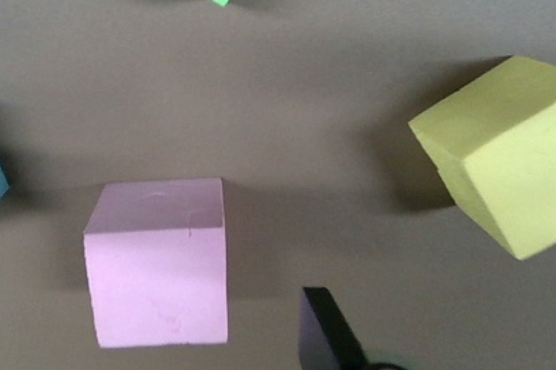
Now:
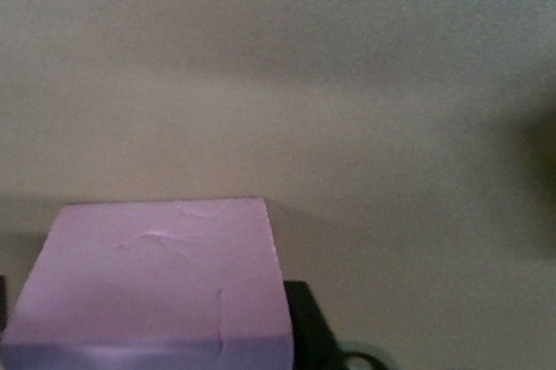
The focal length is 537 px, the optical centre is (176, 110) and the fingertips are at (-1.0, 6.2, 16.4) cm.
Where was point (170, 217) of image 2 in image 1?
[167, 187]
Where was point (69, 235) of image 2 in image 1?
[112, 195]
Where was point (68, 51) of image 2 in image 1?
[111, 96]
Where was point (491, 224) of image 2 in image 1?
[353, 191]
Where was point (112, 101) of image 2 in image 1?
[135, 124]
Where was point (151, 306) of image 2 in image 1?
[157, 220]
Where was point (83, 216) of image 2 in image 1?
[119, 187]
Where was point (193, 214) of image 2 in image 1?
[180, 185]
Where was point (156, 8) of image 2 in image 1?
[159, 73]
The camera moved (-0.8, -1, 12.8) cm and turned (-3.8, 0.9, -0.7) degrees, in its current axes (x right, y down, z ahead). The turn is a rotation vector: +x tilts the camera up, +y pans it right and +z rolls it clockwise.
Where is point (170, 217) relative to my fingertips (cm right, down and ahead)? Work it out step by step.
Same point in image 1: (167, 187)
Lens distortion: small
Without the rotation = (167, 187) rotated by (3.8, -0.9, 0.7) degrees = (158, 151)
Shift in y = 151 − 217 = -66 px
Pixels from centre = 151 − 110 = 41 px
Depth = (focal length × move down − pixels from centre × move ahead) ÷ shift = (537 × (-1) − 41 × 12.8) ÷ (-66) = (-537 − 524.8) ÷ (-66) = -1061.8 ÷ (-66) = 16.1 cm
Right of the camera = (x − centre x) × depth ÷ focal length = (170 − 176) × 16.1 ÷ 537 = -0.2 cm
Down from the camera = (y − centre y) × depth ÷ focal length = (217 − 110) × 16.1 ÷ 537 = 3.2 cm
From the fingertips = (right, down, depth) − fingertips = (-0.2, 3.2, 16.1) − (-1.0, 6.2, 16.4) = (0.8, -3.0, -0.3) cm
Is that point where the fingertips would close? no
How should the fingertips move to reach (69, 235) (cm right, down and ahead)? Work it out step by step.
Same point in image 1: (112, 195)
Lens distortion: small
Without the rotation = (112, 195) rotated by (3.8, -0.9, 0.7) degrees = (103, 158)
Shift in y = 158 − 235 = -77 px
Pixels from centre = 158 − 110 = 48 px
Depth = (focal length × move down − pixels from centre × move ahead) ÷ shift = (537 × (-1) − 48 × 12.8) ÷ (-77) = (-537 − 614.4) ÷ (-77) = -1151.4 ÷ (-77) = 15.0 cm
Right of the camera = (x − centre x) × depth ÷ focal length = (69 − 176) × 15.0 ÷ 537 = -3.0 cm
Down from the camera = (y − centre y) × depth ÷ focal length = (235 − 110) × 15.0 ÷ 537 = 3.5 cm
From the fingertips = (right, down, depth) − fingertips = (-3.0, 3.5, 15.0) − (-1.0, 6.2, 16.4) = (-2.0, -2.7, -1.4) cm
Is that point where the fingertips would close? no
